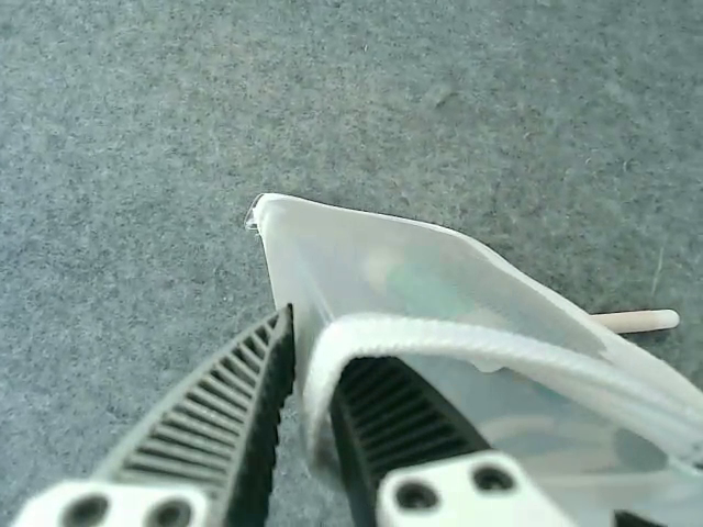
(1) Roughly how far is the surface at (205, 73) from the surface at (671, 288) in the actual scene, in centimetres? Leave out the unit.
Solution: 30.3
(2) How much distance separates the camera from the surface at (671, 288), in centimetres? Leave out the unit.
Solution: 28.7
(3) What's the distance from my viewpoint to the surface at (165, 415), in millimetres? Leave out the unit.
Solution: 94
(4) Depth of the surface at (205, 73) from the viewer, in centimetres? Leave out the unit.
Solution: 30.2
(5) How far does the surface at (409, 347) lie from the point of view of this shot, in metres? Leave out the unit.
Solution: 0.111
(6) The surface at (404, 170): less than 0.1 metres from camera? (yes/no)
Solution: No
